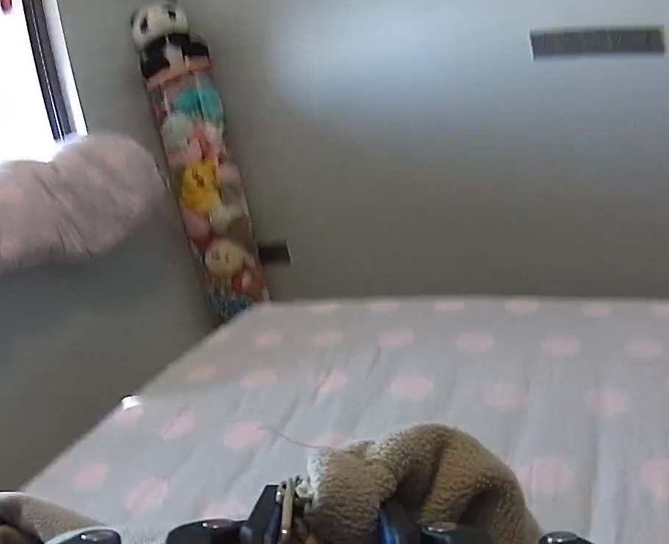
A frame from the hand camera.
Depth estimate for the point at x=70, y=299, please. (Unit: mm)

1725

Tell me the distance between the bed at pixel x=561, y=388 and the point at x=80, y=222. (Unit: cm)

149.6

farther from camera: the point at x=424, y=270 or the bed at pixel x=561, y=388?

point at x=424, y=270

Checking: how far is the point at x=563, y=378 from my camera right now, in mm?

785

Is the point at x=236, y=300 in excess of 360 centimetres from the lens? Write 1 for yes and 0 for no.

0

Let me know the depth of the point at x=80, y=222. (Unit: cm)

164.5

